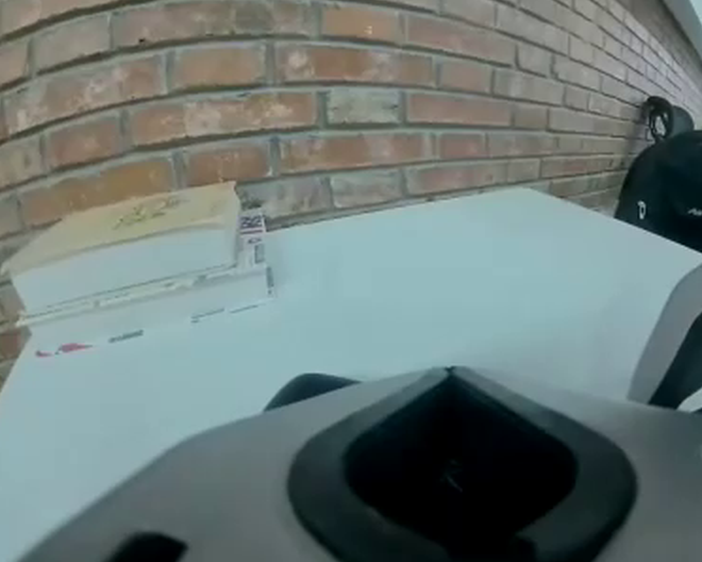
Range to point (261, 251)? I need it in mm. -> Point (261, 251) sits about 278 mm away.
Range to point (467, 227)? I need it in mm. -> Point (467, 227) sits about 371 mm away.
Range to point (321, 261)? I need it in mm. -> Point (321, 261) sits about 327 mm away.
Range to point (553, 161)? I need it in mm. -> Point (553, 161) sits about 518 mm away.
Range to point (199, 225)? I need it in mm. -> Point (199, 225) sits about 228 mm away.
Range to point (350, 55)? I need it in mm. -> Point (350, 55) sits about 316 mm away.
